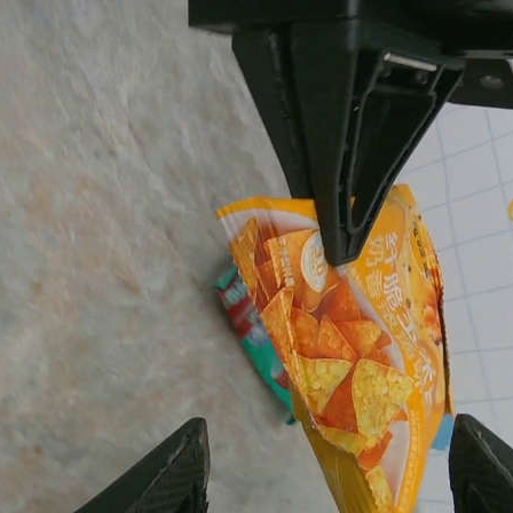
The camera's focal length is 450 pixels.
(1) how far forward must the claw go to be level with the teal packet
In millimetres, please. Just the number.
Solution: 255
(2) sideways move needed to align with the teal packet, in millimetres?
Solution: 72 to the left
